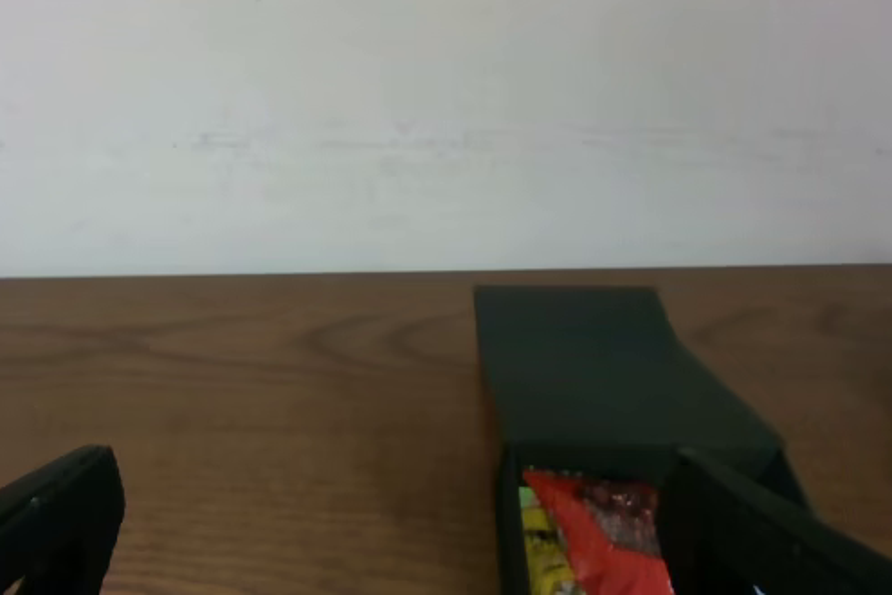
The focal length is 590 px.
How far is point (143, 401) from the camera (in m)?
0.550
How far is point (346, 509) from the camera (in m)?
0.469
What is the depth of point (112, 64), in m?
0.566
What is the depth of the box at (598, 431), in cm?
47.2
